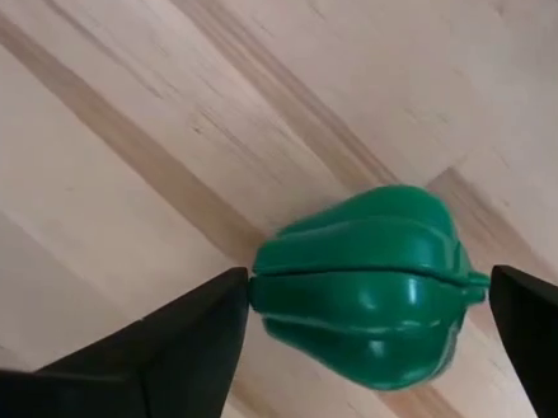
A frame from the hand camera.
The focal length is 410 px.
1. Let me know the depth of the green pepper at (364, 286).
86 millimetres
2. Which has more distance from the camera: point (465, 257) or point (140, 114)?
point (140, 114)
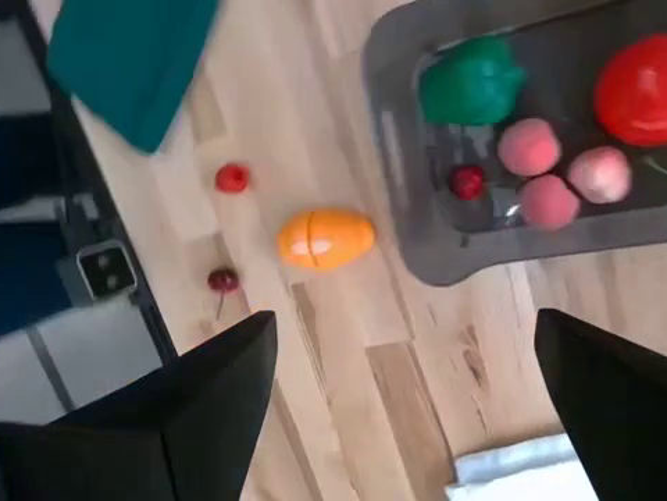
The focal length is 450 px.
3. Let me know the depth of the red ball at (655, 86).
205 millimetres
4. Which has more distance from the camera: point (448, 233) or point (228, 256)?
point (228, 256)
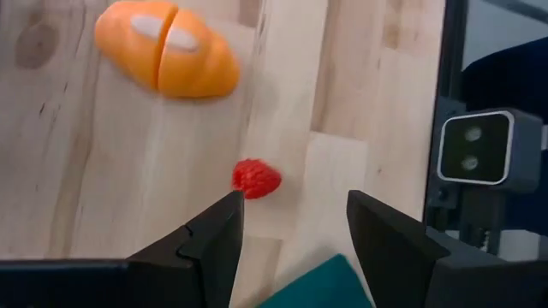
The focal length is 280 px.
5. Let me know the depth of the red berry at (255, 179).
150 millimetres
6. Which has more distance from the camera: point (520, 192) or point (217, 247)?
point (520, 192)
